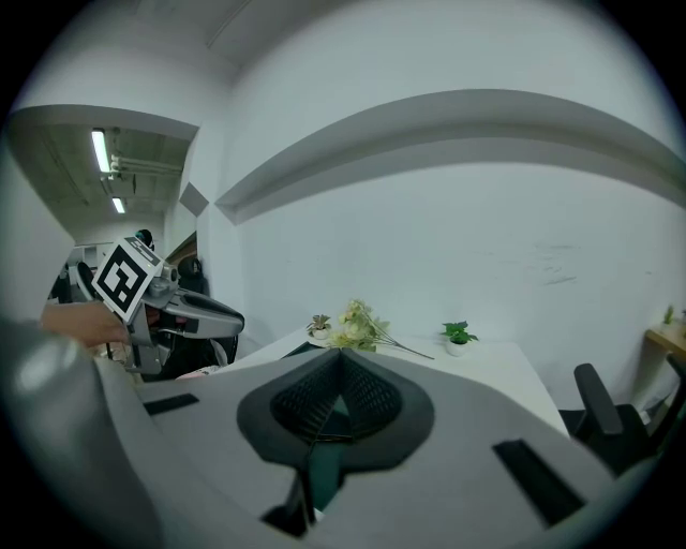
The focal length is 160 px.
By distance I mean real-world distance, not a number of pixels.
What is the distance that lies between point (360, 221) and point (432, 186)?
0.873 feet

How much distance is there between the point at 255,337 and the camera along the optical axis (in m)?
1.036

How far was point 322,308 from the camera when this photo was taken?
696 millimetres

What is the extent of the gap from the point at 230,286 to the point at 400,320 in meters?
1.075

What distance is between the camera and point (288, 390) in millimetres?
61

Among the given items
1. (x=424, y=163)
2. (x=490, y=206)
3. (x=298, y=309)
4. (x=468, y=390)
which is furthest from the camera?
(x=298, y=309)

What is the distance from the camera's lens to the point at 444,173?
40.9 centimetres

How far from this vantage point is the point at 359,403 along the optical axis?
0.260 ft

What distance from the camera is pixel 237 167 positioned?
68.5 cm

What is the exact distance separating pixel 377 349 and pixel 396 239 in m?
0.348

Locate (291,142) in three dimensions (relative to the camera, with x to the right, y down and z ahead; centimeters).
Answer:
(-19.7, -47.6, 48.6)

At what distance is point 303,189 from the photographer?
67.3 centimetres

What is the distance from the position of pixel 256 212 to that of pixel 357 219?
2.159ft

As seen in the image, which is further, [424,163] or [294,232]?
[294,232]

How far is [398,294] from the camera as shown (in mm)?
529

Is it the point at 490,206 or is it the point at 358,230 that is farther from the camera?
the point at 358,230

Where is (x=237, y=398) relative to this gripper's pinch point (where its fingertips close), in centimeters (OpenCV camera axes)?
(-3.7, -0.1, -5.8)

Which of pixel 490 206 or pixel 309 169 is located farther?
pixel 309 169

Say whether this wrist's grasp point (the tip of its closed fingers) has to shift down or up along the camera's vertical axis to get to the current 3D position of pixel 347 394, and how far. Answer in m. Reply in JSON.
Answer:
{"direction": "down", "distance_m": 0.026}

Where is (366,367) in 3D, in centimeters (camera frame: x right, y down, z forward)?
(1.2, 5.2, 8.0)

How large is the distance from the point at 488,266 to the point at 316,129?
27.02 inches

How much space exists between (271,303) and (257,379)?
2.968ft

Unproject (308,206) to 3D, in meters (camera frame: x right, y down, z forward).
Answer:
(-0.159, -0.285, 0.670)

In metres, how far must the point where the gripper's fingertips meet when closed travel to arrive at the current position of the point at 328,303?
0.578

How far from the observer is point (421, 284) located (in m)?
0.489

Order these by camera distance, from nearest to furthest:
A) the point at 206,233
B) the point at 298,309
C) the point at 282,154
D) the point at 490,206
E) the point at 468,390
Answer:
1. the point at 468,390
2. the point at 490,206
3. the point at 282,154
4. the point at 298,309
5. the point at 206,233

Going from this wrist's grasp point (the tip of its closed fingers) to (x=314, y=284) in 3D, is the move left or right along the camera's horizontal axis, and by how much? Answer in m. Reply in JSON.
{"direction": "left", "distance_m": 0.125}
